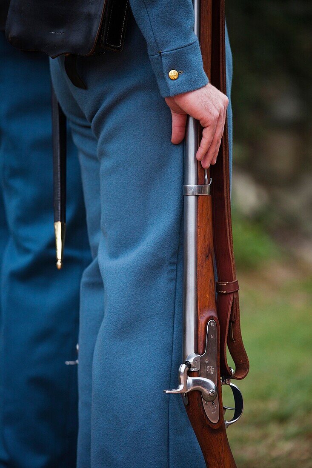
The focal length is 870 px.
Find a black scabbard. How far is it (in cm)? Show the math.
Pixel: (58, 176)
Endpoints: (51, 87), (60, 268)
Size in pixels = √((60 − 51)² + (268 − 87)²) = 181 px
True size ≈ 27.0 cm
Depth = focal length × true size / size in pixels = 870 × 27.0 / 181 = 129.8 cm
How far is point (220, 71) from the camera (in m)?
1.102
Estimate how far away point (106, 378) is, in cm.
110.2
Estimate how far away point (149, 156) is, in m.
1.088
